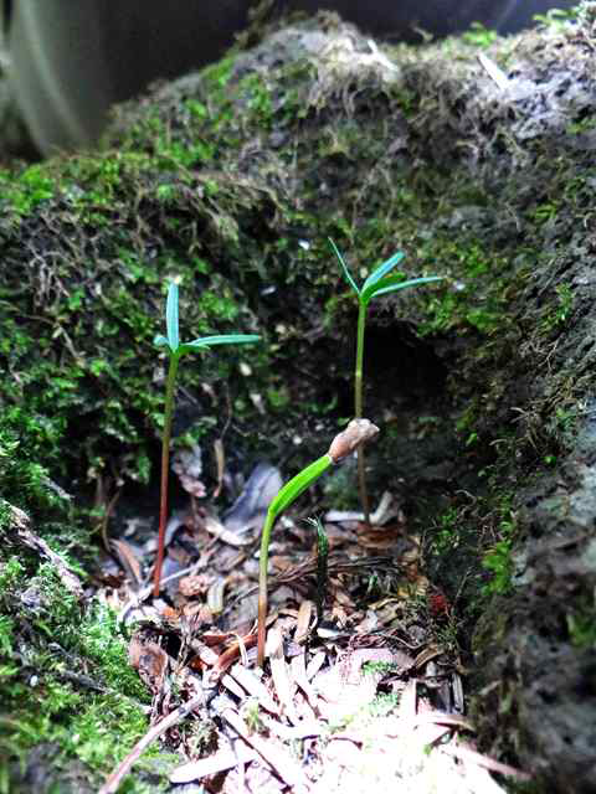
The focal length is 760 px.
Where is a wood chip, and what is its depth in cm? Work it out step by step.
Position in the image: (281, 674)
Opposite edges: (271, 629), (294, 723)
Span in pixels = sqrt((294 - 271)**2 + (723 - 629)**2) = 97 px
True span ~ 1.4 cm
Depth = focal length * true span / span in pixels = 760 * 1.4 / 97 = 11.0 cm
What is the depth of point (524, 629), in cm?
9.1
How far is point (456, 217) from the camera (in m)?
0.148
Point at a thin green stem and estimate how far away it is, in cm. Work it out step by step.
Position in the image: (165, 469)
Opposite edges: (155, 596), (173, 355)
Span in pixels = sqrt((173 - 155)**2 + (596 - 355)**2) = 242 px
True span ~ 3.8 cm
Depth = focal length * true span / span in pixels = 760 * 3.8 / 242 = 11.9 cm
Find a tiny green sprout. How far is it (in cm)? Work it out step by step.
Position in the image: (168, 411)
Opposite edges: (153, 594), (175, 284)
Span in pixels = sqrt((175 - 153)**2 + (594 - 284)**2) = 311 px
True span ~ 4.5 cm
Depth = focal length * true span / span in pixels = 760 * 4.5 / 311 = 11.0 cm
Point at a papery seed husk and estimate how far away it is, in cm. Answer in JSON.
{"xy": [352, 438], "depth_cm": 10.8}
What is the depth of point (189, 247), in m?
0.153
